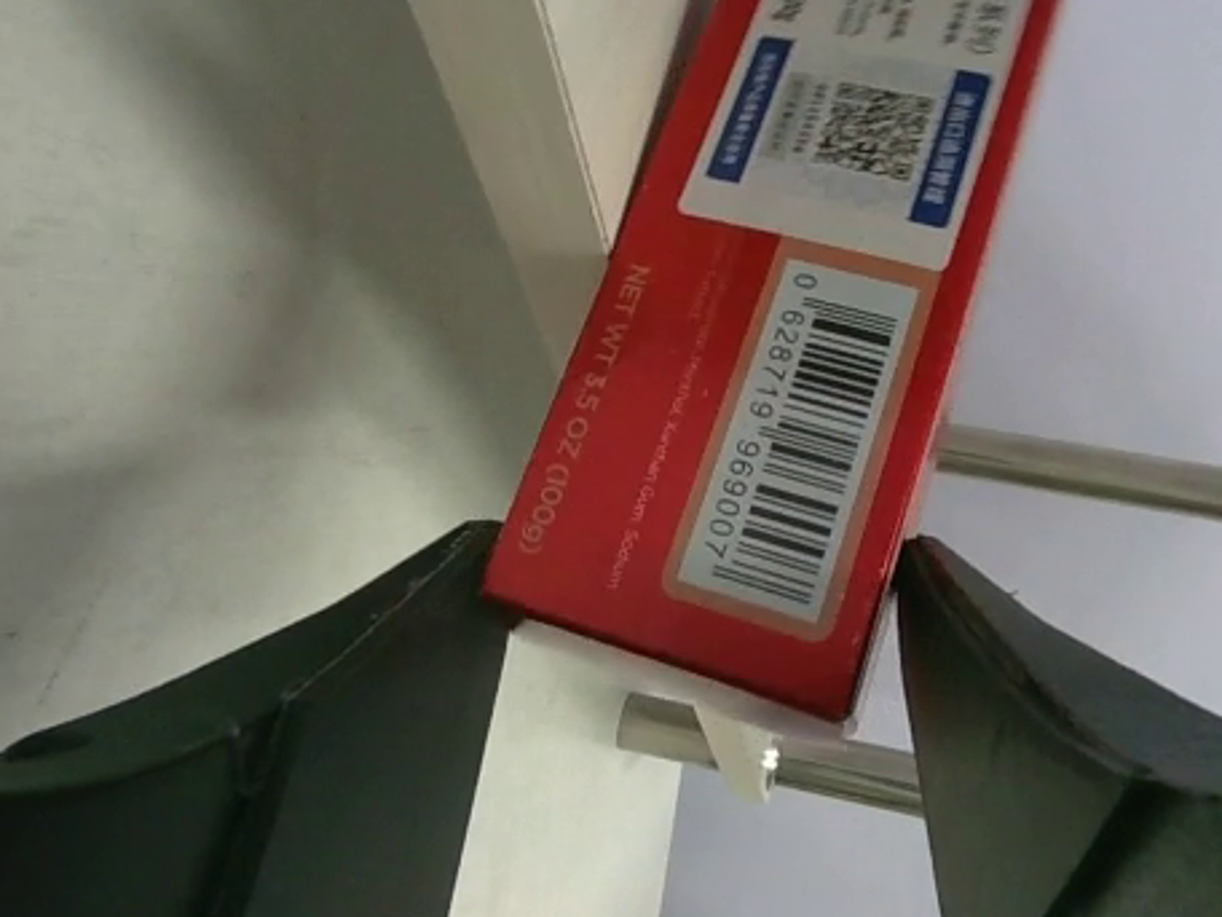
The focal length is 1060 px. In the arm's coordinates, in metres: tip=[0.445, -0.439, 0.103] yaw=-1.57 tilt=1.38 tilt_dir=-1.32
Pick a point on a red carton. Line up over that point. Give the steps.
Red carton: pixel (719, 494)
Going straight down, the gripper lands at: (197, 479)
Error right in the picture ~ -0.015 m (as if seen from straight overhead; perspective puts the point's pixel right of the landing spot)
Error up in the picture ~ 0.024 m
Picture right, in the arm's axes = (cos(yaw), sin(yaw)) = (cos(-1.57), sin(-1.57)) = (0.001, -1.000)
Picture up, in the arm's axes = (-sin(yaw), cos(yaw)) = (1.000, 0.001)
Move = error right * picture right + error up * picture up = -0.015 * (0.001, -1.000) + 0.024 * (1.000, 0.001) = (0.024, 0.015) m
New position = tip + move = (0.445, -0.439) + (0.024, 0.015) = (0.469, -0.424) m
Distance to move = sqrt(0.024**2 + 0.015**2) = 0.028 m
Lined up before the move (within 0.02 m)? 0.028 >= 0.02, so no
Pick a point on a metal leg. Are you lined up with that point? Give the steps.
Metal leg: pixel (1011, 459)
Going straight down, the gripper lands at: (197, 479)
Error right in the picture ~ 0.297 m
Error up in the picture ~ -0.200 m
Picture right, in the arm's axes = (cos(yaw), sin(yaw)) = (cos(-1.57), sin(-1.57)) = (0.001, -1.000)
Picture up, in the arm's axes = (-sin(yaw), cos(yaw)) = (1.000, 0.001)
Move = error right * picture right + error up * picture up = 0.297 * (0.001, -1.000) + (-0.200) * (1.000, 0.001) = (-0.200, -0.297) m
New position = tip + move = (0.445, -0.439) + (-0.200, -0.297) = (0.245, -0.736) m
Distance to move = sqrt((-0.200)**2 + (-0.297)**2) = 0.358 m
Lined up (within 0.02 m)? 0.358 >= 0.02, so no
